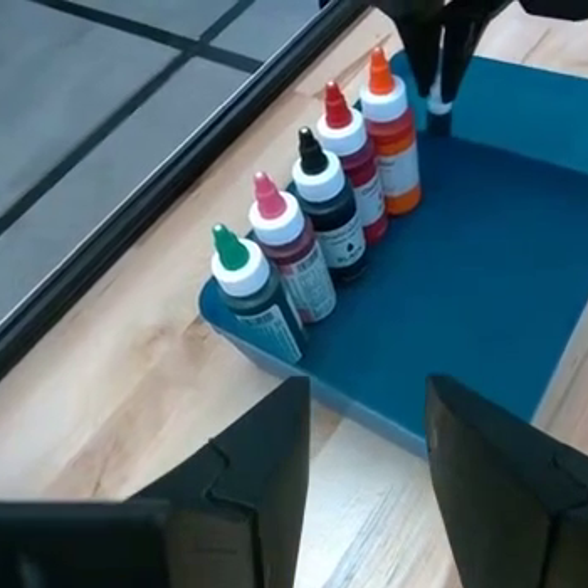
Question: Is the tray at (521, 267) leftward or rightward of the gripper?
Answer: From what I can see, right.

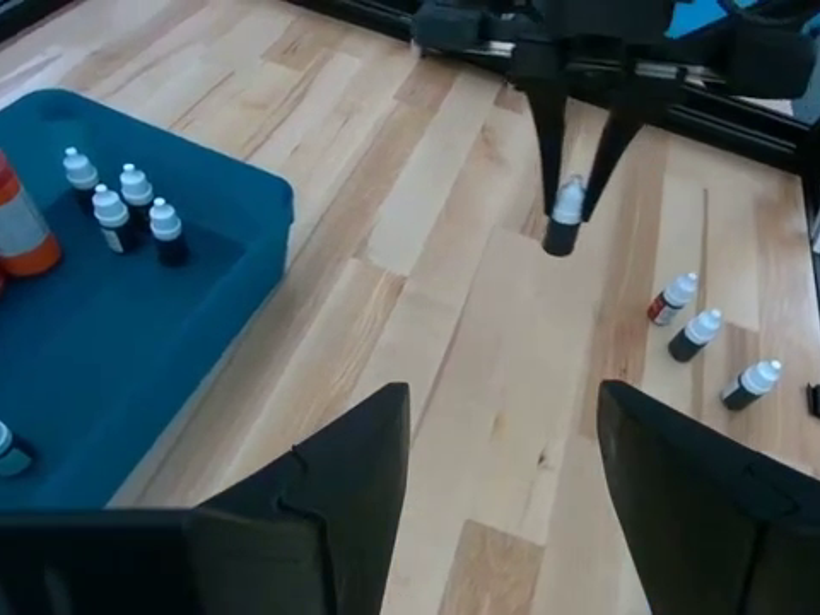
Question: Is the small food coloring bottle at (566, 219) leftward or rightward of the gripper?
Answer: From what I can see, right.

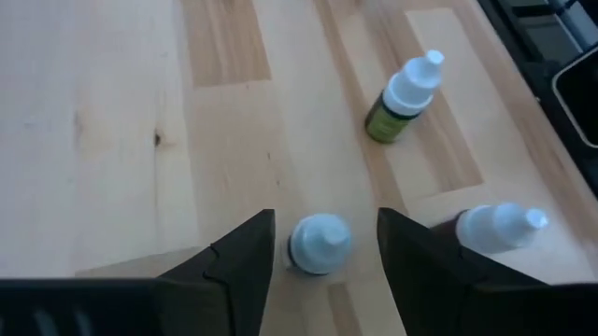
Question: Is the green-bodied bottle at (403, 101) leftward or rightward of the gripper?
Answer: From what I can see, right.

